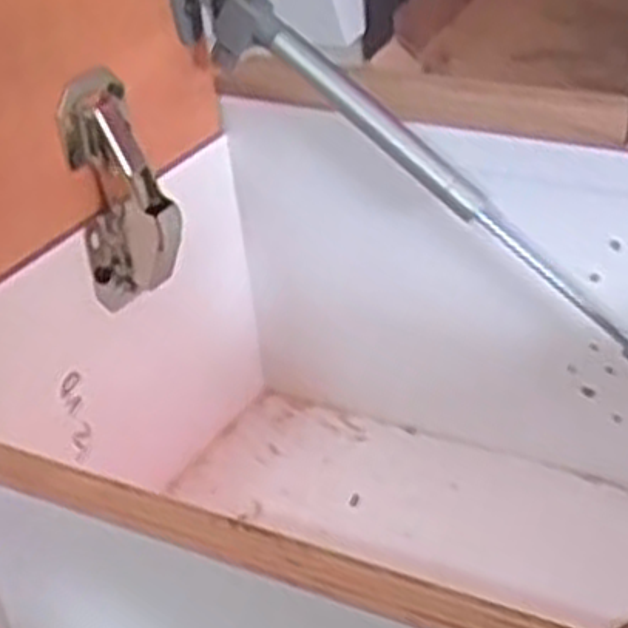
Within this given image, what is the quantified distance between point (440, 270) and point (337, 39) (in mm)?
1942

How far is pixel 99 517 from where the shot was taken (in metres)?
0.441

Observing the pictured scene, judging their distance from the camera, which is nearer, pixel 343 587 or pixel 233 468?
pixel 343 587

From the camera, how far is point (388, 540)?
0.558 metres

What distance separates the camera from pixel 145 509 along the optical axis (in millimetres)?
438

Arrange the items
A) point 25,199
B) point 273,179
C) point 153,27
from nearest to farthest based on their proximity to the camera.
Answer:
point 25,199 → point 153,27 → point 273,179

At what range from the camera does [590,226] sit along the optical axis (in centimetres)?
50.3

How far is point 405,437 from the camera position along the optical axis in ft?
2.041

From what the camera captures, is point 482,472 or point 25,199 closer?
point 25,199

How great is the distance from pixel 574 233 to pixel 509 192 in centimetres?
3.5

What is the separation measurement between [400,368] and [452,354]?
36 mm

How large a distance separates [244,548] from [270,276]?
0.229 metres

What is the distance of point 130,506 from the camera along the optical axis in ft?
1.448

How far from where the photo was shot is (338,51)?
2.343 metres

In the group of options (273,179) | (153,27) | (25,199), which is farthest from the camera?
(273,179)

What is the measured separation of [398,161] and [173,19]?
0.123 m

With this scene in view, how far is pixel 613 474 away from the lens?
0.568m

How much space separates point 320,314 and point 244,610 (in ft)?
0.750

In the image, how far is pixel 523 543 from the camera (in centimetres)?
54.3

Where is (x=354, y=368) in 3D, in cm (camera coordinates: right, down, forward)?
(2.2, 2.9, 62.3)

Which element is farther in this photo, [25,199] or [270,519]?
[270,519]

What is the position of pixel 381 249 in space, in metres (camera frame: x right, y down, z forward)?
(0.034, -0.032, 0.566)

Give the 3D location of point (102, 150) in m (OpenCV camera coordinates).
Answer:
(-0.090, -0.070, 0.498)
